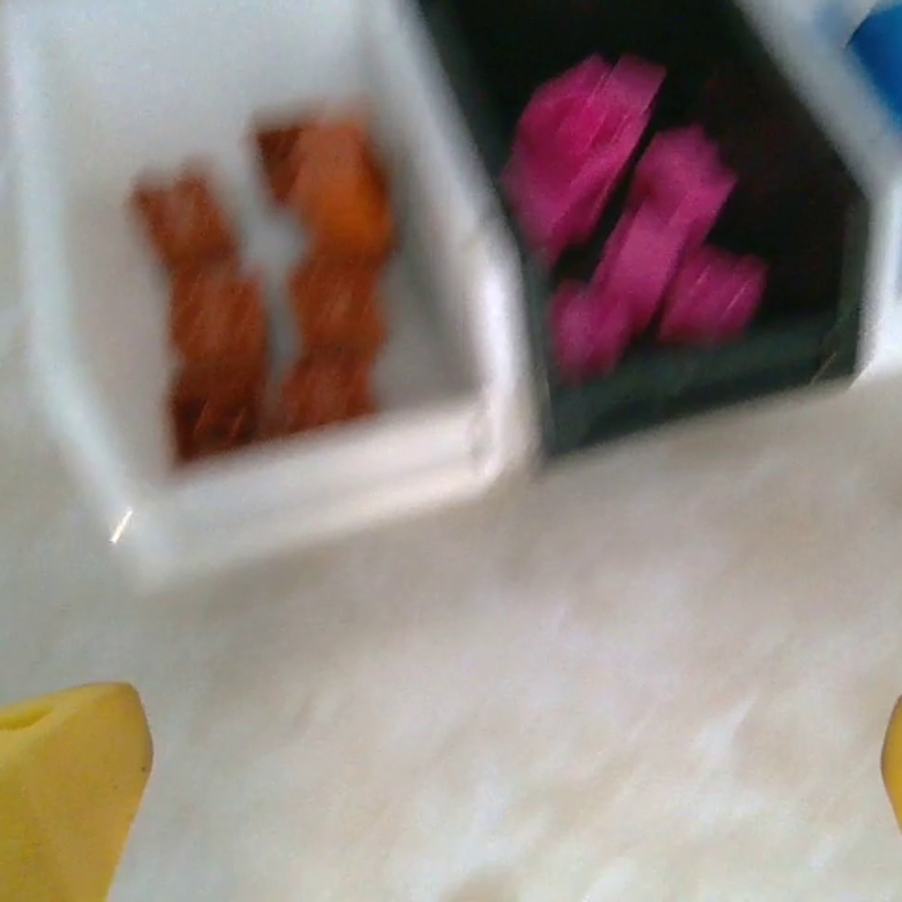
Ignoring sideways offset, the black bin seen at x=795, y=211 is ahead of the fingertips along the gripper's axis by 19.6 centimetres.
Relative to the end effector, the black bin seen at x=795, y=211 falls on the right.
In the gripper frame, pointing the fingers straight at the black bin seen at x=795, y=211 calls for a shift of 9.6 centimetres right and 3.7 centimetres up.
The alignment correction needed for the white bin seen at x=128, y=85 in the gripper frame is 13.4 centimetres left and 7.6 centimetres up.
